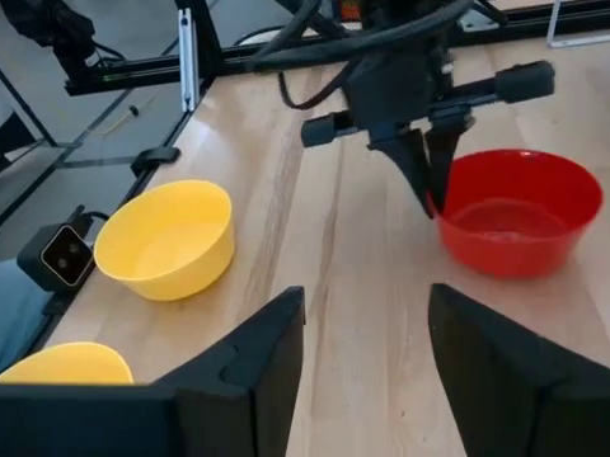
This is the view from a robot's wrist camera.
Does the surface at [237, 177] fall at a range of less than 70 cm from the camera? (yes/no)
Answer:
Yes
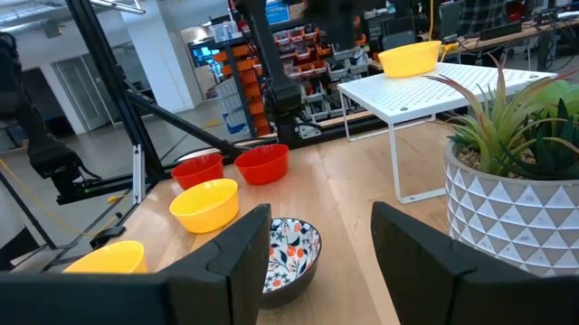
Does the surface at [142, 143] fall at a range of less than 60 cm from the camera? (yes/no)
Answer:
No
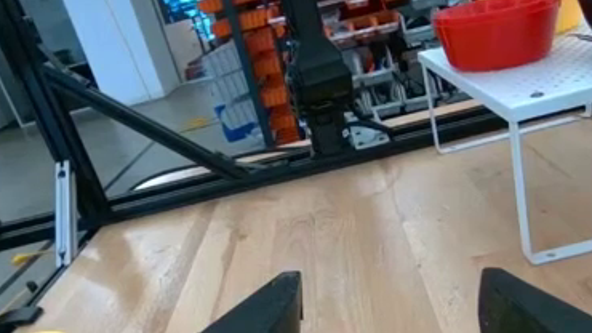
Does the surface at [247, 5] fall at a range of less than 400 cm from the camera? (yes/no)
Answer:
Yes
